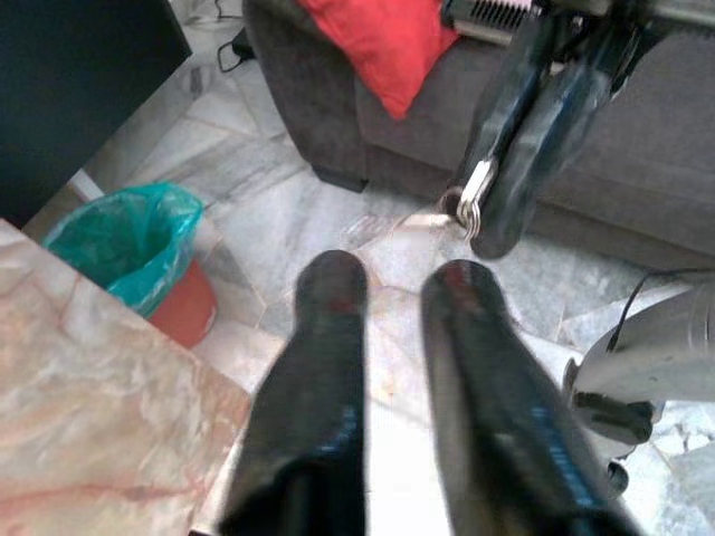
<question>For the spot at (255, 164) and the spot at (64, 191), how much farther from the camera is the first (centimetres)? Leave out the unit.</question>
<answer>16</answer>
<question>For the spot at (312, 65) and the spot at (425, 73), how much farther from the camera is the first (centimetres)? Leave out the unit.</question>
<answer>14</answer>
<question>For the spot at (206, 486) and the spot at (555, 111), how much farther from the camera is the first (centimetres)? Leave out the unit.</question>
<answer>47</answer>
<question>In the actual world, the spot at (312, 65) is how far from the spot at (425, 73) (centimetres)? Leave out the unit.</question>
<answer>24</answer>
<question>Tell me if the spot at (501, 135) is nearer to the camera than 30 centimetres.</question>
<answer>Yep.</answer>
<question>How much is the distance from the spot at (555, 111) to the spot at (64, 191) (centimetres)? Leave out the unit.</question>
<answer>117</answer>
